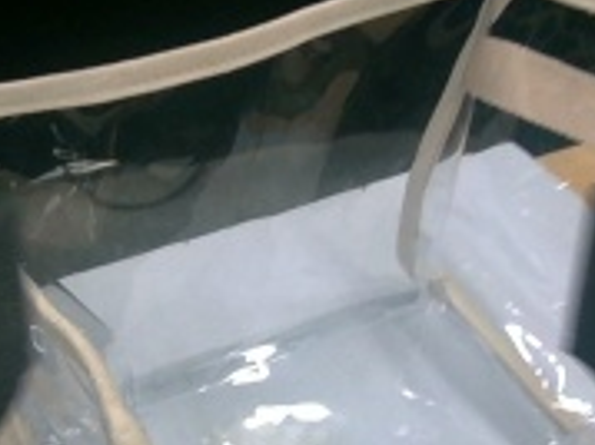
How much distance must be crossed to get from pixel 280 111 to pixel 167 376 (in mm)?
168

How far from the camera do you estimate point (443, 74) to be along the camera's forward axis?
1.009ft

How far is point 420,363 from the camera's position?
37.3cm

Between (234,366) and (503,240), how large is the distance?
0.596ft

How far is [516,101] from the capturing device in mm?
300

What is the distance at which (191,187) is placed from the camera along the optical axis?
0.941ft

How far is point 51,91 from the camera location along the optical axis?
9.06 inches

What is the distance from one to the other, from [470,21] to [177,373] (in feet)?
0.725

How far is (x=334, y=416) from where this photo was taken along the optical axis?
349mm

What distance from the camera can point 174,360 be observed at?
0.379 metres

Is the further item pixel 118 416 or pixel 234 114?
pixel 234 114

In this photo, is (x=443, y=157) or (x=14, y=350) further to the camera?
(x=443, y=157)

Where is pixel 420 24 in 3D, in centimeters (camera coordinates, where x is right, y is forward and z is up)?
(4.5, 27.4, 7.3)

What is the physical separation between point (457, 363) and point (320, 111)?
0.535 ft

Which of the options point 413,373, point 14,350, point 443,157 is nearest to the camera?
point 14,350

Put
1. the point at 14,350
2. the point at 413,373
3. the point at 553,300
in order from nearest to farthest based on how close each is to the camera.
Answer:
the point at 14,350
the point at 413,373
the point at 553,300

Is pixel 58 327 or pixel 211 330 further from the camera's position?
pixel 211 330

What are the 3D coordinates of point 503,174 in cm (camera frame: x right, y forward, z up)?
(13.5, 48.8, 3.1)

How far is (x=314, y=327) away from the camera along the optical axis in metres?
0.391

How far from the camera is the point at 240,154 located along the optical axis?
28.2 centimetres

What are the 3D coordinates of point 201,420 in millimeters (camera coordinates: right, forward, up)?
(-47, 346, -96)

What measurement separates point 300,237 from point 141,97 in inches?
5.90

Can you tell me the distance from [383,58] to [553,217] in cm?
22.8
